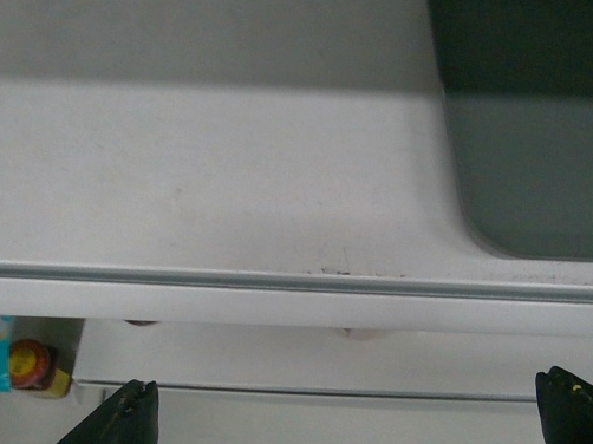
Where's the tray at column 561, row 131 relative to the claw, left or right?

Right, no doubt.

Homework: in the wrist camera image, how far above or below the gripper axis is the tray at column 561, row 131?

Moving 0.2 inches up aligns it.

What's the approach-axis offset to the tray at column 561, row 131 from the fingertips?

8.5 inches ahead.

